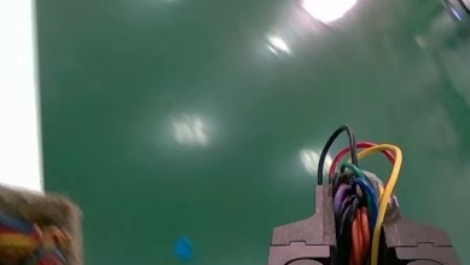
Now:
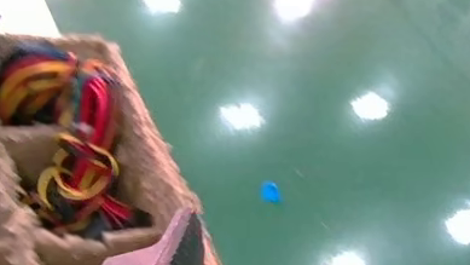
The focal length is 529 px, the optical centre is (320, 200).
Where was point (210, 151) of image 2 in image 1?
[144, 187]
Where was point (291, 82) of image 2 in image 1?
[245, 142]
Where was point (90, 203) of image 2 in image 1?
out of view
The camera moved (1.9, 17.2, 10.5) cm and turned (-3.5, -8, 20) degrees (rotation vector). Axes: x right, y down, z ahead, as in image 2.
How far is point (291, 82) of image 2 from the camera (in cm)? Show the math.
Same point in image 1: (245, 142)
Lens distortion: small
With the camera's turn undone = (245, 142) rotated by (3.5, 8, -20) degrees = (297, 127)
Disparity in y = 127 − 82 = 45 px
Pixels from centre = 127 − 200 = -73 px
Depth = (focal length × move down − pixels from centre × move ahead) / disparity = (529 × 17.2 − (-73) × 10.5) / 45 = (9098.8 − (-766.5)) / 45 = 9865.3 / 45 = 219.2 cm
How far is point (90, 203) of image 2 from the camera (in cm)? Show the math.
Same point in image 1: out of view, so can't triangulate
Depth ≈ 38.8 cm
